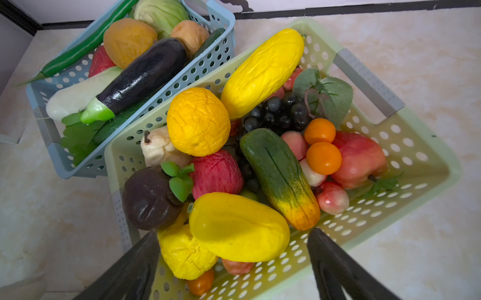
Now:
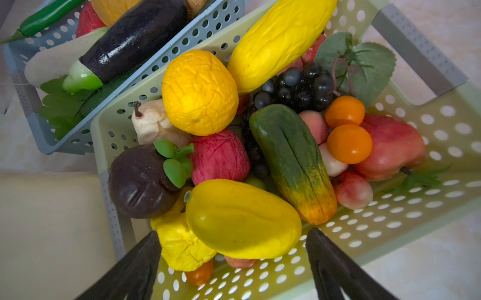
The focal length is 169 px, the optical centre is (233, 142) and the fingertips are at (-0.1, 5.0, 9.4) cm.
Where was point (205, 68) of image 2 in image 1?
[202, 103]
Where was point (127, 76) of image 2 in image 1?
[136, 108]
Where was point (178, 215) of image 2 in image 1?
[181, 227]
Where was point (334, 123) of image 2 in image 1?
[312, 141]
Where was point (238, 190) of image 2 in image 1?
[231, 200]
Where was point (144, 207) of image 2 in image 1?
[153, 219]
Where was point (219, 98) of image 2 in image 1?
[214, 126]
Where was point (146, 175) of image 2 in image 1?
[155, 192]
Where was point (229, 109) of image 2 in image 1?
[223, 134]
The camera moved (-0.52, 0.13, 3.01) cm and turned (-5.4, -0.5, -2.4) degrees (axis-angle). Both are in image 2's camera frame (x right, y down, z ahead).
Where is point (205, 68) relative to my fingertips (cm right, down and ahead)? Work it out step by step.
Match in image 1: (202, 103)
Lens distortion: small, but non-square pixels can throw off triangulation
Depth ≈ 13.3 cm
Right of the camera ≈ -2.2 cm
Down from the camera ≈ -5.4 cm
From the fingertips = (right, down, depth) - fingertips = (-2.2, -5.4, 13.3) - (-0.1, 5.0, 9.4) = (-2.1, -10.4, 3.9) cm
Would closing now pinch that exact spot? no
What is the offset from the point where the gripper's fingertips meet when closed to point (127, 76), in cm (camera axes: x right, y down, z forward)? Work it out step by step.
Match in image 1: (136, 108)
Lens distortion: small, but non-square pixels can throw off triangulation
Depth ≈ 19.5 cm
Right of the camera ≈ -12.2 cm
Down from the camera ≈ -7.2 cm
From the fingertips = (right, down, depth) - fingertips = (-12.2, -7.2, 19.5) - (-0.1, 5.0, 9.4) = (-12.1, -12.2, 10.1) cm
Would closing now pinch that exact spot? no
